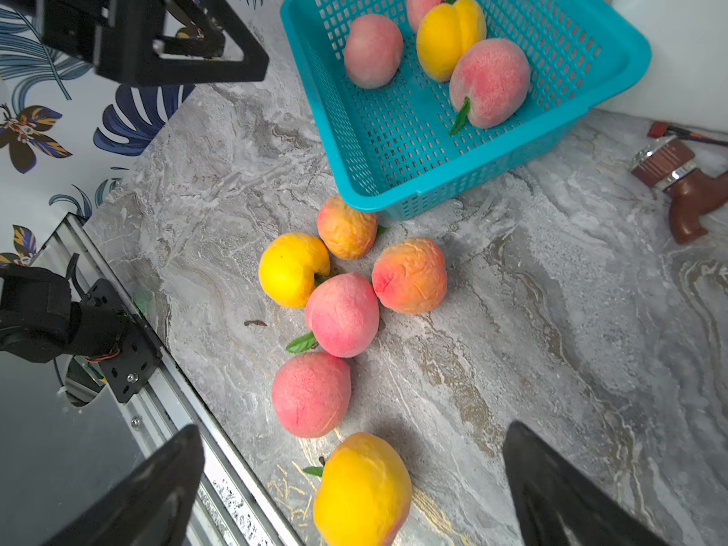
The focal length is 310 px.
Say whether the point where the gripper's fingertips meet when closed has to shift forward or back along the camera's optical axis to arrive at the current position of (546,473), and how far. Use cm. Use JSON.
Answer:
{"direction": "back", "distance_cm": 1.7}

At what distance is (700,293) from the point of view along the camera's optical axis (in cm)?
26.7

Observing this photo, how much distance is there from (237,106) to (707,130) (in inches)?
24.19

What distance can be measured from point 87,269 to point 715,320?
80.4 cm

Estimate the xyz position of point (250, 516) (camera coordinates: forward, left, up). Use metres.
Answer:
(0.314, 0.117, -0.233)

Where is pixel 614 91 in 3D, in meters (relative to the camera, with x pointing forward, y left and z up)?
(0.231, -0.187, 0.127)

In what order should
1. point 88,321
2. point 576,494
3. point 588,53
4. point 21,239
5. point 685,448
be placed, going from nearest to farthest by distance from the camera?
point 576,494 < point 685,448 < point 588,53 < point 88,321 < point 21,239

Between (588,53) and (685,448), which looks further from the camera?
(588,53)

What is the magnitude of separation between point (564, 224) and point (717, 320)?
0.431 ft

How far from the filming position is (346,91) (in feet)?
1.484

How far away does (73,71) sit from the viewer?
0.486 meters

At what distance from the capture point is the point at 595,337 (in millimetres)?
279

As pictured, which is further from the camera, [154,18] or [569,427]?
[569,427]

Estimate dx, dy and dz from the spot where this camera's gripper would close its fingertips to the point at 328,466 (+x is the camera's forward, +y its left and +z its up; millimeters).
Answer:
(155, 28, -98)

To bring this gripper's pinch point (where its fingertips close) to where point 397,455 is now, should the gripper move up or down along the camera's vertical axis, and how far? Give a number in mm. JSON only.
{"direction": "down", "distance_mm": 97}

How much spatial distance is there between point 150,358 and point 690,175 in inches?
23.96

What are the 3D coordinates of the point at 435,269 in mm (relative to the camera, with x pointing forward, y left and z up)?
(281, -64, 3)

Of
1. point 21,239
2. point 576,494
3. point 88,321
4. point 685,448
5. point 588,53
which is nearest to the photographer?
point 576,494

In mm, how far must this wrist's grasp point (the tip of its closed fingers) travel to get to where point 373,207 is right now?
195

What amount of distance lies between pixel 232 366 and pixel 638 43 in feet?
1.577

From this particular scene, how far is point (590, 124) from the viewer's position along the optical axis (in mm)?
335

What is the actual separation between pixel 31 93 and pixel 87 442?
1.659 ft

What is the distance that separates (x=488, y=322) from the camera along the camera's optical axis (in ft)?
1.007

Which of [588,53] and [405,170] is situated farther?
[405,170]

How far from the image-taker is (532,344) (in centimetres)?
29.1

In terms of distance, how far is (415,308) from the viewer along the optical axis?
28.8cm

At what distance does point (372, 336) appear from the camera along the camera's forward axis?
295 millimetres
